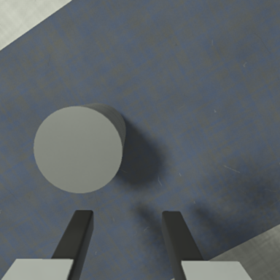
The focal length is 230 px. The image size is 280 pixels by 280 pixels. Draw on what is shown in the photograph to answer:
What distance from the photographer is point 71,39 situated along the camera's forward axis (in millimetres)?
176

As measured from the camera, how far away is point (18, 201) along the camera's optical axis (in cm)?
19.7

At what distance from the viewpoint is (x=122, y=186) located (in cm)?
19.8

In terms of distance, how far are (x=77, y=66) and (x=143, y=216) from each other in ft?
0.450

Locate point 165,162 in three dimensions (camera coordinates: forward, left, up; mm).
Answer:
(195, -21, -19)

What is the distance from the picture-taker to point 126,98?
0.607ft

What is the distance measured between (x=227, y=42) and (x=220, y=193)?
0.399ft

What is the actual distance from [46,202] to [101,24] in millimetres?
153

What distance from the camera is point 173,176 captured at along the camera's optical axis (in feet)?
0.649

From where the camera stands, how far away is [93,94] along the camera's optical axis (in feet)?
0.602

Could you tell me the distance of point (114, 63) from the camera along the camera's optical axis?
0.590 feet

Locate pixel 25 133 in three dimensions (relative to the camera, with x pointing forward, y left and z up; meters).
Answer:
(0.187, 0.095, 0.005)

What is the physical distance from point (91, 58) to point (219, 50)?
9.8 centimetres

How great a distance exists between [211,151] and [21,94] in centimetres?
16.1

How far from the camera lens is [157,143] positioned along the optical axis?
19.2cm

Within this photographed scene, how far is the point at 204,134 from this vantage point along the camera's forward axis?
0.631 ft

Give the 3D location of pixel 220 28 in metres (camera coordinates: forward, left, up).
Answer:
(0.178, -0.060, 0.084)
